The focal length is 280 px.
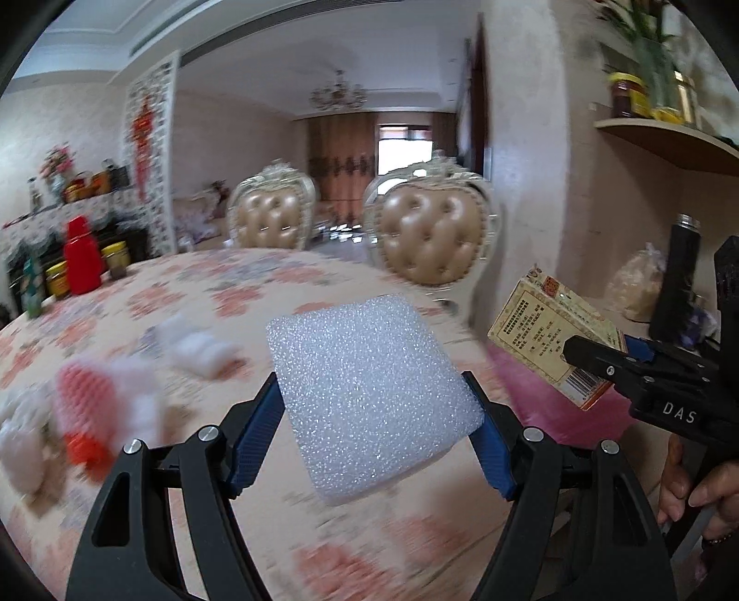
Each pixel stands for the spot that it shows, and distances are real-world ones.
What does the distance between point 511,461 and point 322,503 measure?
154 millimetres

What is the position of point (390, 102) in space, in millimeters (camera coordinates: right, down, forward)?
(301, -3435, 3927)

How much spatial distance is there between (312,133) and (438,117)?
8.414ft

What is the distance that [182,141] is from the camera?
8.400ft

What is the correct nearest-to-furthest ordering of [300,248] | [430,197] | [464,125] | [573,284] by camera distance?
[573,284] < [430,197] < [300,248] < [464,125]

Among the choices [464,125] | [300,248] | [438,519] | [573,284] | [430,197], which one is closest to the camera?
[438,519]

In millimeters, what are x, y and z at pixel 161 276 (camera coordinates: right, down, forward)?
(-608, -84, 651)

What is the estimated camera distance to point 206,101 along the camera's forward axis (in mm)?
2656

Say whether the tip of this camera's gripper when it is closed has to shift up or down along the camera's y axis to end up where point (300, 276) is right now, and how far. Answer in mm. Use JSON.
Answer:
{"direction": "up", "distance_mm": 100}

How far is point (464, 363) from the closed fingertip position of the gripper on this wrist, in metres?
0.23

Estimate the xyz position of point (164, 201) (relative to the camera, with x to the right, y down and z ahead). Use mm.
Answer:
(-1809, -903, 1862)

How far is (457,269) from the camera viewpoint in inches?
40.99

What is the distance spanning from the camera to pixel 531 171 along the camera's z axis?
644 millimetres

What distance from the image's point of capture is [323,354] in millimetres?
106

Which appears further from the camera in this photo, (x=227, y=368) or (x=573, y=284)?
(x=573, y=284)

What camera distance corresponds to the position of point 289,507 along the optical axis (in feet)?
0.51

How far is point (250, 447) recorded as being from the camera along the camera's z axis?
73 mm

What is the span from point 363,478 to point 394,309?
0.243 feet

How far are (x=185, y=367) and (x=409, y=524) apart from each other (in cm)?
29.3

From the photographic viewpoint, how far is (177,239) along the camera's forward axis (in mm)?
2084

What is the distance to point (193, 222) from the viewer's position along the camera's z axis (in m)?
2.78

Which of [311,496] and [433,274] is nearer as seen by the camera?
[311,496]

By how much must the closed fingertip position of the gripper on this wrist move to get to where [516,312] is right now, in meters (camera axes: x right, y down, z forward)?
(0.097, -0.030, 0.045)

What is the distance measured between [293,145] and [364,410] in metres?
6.18

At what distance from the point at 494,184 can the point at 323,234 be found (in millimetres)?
4093

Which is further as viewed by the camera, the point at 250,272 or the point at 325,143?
the point at 325,143

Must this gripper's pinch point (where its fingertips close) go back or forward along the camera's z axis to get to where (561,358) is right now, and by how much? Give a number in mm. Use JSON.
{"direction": "forward", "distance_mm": 30}
